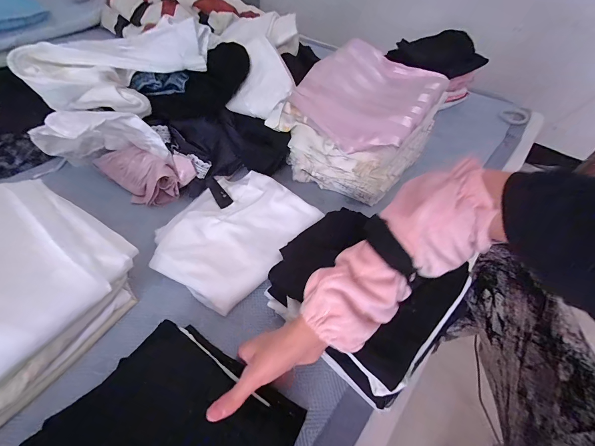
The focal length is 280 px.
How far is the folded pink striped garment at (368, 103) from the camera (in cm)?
53.3
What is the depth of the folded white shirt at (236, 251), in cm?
51.2
